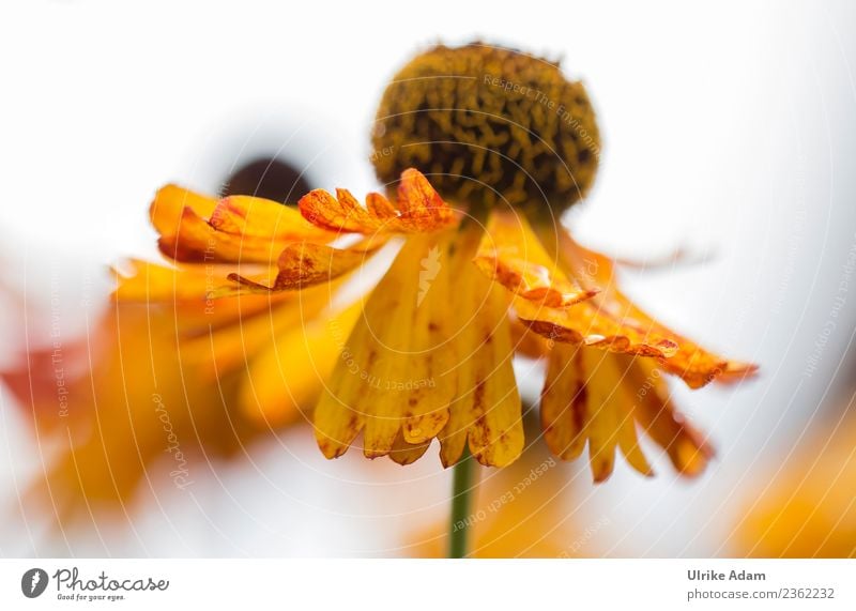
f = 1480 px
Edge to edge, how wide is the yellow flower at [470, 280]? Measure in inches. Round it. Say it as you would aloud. two inches
